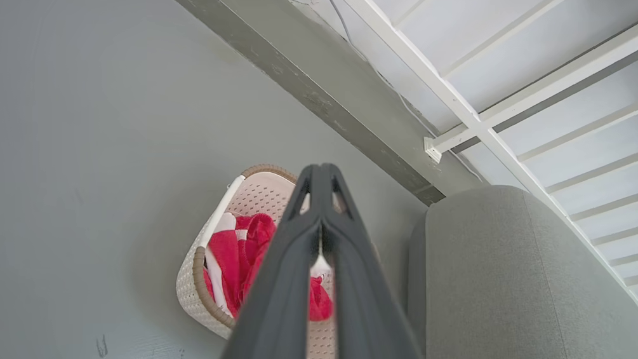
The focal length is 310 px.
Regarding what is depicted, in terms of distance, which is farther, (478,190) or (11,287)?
(478,190)

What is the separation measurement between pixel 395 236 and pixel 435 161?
334mm

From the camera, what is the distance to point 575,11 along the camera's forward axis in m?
0.815

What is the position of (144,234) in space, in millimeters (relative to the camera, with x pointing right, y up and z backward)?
(-253, -80, -445)

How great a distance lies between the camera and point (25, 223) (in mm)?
359

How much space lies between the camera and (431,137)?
3.546 ft

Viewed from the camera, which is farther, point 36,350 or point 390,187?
point 390,187

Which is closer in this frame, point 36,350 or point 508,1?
point 36,350

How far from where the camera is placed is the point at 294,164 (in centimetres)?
69.0

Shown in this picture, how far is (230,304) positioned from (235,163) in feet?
0.857

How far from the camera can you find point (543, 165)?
103.6 centimetres

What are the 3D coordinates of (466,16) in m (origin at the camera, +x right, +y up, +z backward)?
(0.434, 0.480, -0.884)

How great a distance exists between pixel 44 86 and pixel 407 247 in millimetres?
821

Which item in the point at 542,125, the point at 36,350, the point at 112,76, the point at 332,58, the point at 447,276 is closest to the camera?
the point at 36,350

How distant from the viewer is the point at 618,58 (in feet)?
2.305

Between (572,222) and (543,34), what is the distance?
0.695m

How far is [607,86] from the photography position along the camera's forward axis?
2.943ft

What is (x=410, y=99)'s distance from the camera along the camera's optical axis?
111.8 cm

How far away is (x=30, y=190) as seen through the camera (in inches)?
14.71

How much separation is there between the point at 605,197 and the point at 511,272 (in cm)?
87.3

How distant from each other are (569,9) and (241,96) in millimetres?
920

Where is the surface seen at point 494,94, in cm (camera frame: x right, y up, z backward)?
(59.8, 28.8, -104.8)

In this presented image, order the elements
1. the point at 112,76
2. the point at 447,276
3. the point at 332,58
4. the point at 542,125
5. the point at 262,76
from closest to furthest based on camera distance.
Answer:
the point at 112,76 < the point at 447,276 < the point at 262,76 < the point at 332,58 < the point at 542,125
